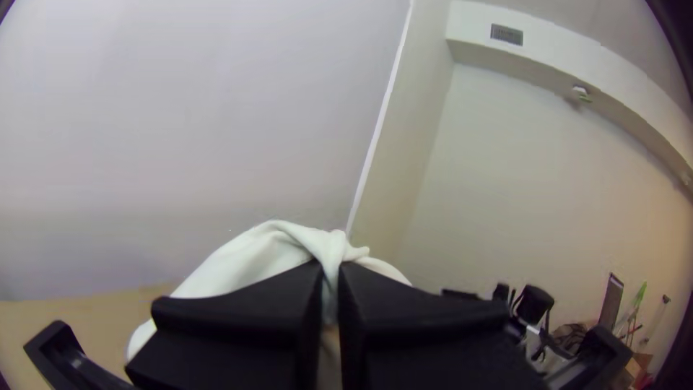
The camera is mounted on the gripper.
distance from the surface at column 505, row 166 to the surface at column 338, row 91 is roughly 55 inches
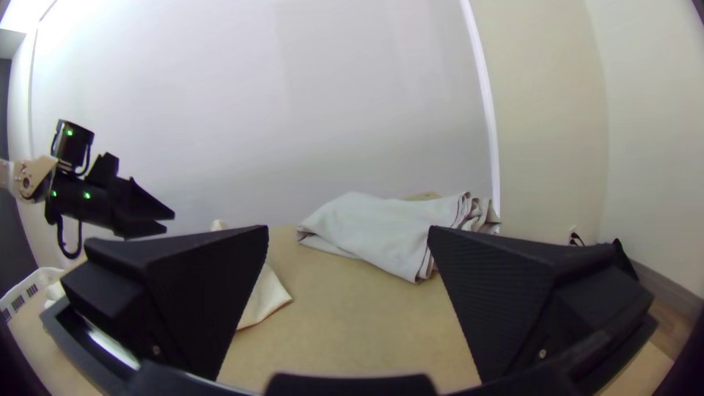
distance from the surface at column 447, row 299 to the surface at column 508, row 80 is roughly 24 inches
